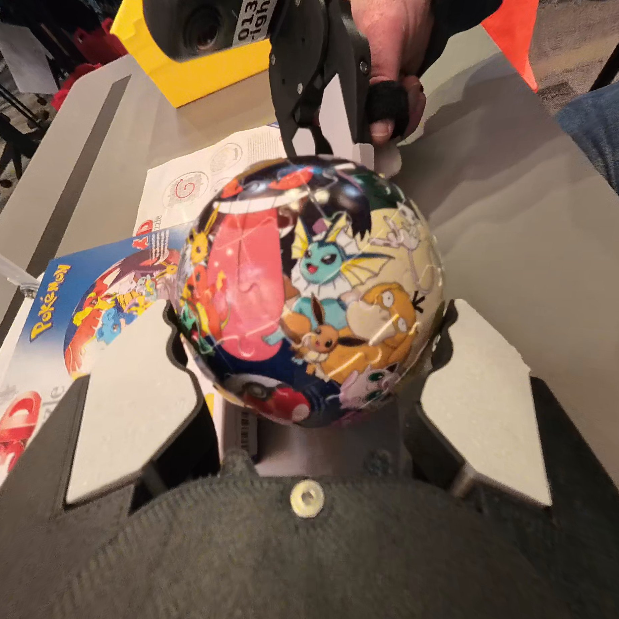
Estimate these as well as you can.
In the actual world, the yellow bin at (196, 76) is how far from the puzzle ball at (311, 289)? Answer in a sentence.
The distance of the yellow bin at (196, 76) from the puzzle ball at (311, 289) is about 494mm.
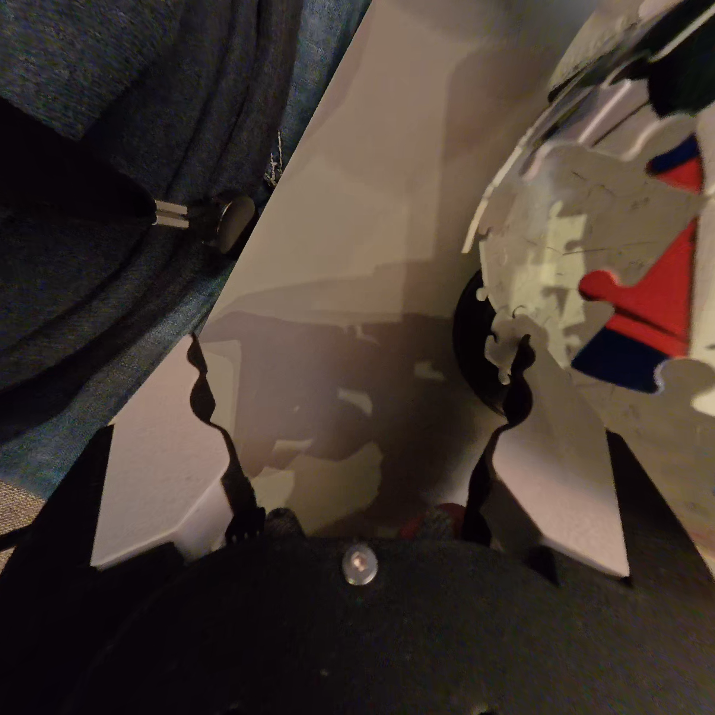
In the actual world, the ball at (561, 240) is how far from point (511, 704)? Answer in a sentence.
The distance of the ball at (561, 240) from point (511, 704) is about 74mm.
